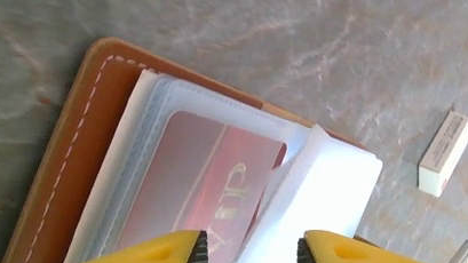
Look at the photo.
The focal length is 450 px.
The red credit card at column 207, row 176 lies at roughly 125mm from the camera.
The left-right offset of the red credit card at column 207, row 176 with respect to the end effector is 12mm to the left.
